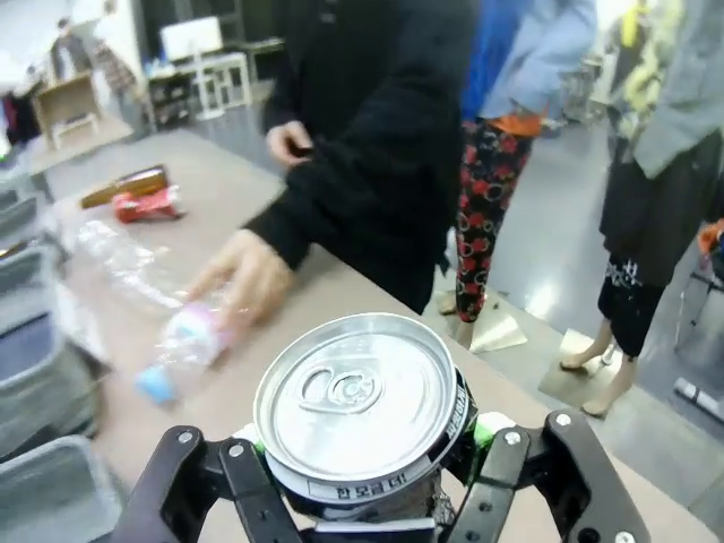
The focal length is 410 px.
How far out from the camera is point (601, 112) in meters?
4.560

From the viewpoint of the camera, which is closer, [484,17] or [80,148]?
[484,17]

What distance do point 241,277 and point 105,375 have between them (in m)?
0.187

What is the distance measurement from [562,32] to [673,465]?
137.2 cm

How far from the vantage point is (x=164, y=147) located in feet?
11.633

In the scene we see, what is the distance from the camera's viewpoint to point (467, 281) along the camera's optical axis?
56.47 inches

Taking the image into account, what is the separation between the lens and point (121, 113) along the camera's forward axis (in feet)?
12.374

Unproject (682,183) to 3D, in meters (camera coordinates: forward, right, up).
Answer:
(0.777, 0.791, 0.240)

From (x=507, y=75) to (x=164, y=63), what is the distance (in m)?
4.474

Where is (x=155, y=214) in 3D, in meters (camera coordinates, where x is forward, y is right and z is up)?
(0.634, -0.352, 0.113)

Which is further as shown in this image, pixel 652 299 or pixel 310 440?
pixel 652 299

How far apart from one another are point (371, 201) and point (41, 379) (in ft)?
1.294

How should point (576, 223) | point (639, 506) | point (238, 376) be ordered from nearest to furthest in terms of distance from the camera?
1. point (639, 506)
2. point (238, 376)
3. point (576, 223)

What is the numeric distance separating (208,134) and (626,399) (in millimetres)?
4160

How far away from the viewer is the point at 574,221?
95.85 inches

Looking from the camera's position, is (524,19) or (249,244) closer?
(249,244)

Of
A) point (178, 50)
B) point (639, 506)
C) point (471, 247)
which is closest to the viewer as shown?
point (639, 506)

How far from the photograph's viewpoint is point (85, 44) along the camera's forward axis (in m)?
3.248

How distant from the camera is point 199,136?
12.592ft

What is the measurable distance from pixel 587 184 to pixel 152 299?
3281 mm

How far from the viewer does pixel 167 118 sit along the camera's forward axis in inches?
164.17

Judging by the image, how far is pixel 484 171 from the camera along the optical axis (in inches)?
45.60

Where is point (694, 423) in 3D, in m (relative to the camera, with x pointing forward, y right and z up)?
(1.090, 1.218, -0.525)
